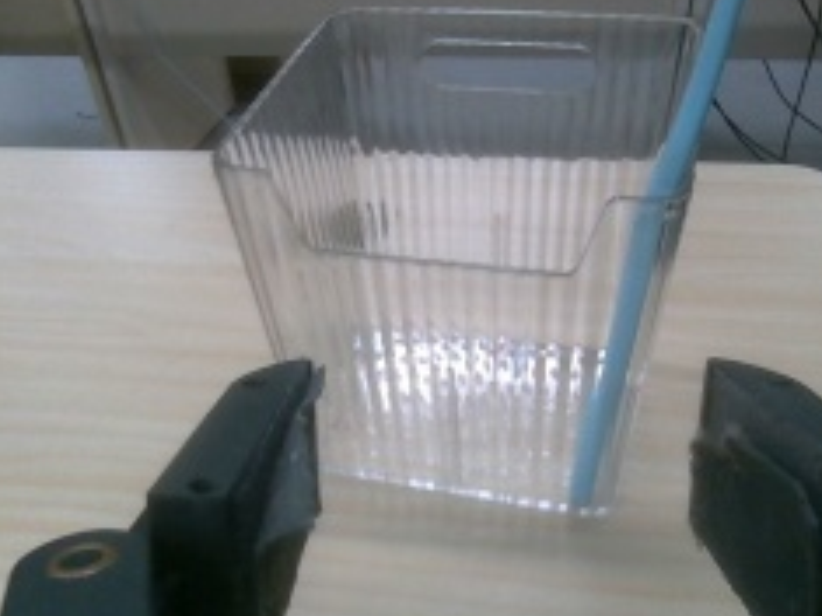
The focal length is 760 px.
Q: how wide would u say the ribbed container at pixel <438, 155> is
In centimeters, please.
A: 10 centimeters.
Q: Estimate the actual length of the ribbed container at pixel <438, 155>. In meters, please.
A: 0.14 meters.
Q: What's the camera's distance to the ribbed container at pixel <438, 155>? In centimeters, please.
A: 25 centimeters.
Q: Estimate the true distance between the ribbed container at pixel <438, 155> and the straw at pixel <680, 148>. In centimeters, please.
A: 11 centimeters.
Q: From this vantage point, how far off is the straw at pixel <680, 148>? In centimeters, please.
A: 16 centimeters.
